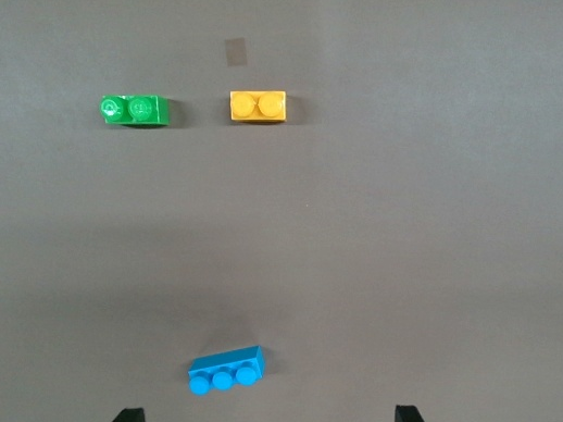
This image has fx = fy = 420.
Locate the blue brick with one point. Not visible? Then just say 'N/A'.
<226, 370>

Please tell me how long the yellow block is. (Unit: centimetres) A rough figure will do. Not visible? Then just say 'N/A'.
6 centimeters

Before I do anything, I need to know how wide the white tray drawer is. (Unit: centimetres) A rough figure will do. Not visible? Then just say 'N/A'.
N/A

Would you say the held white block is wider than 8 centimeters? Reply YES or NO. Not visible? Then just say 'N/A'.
N/A

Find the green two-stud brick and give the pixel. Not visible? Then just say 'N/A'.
<136, 109>

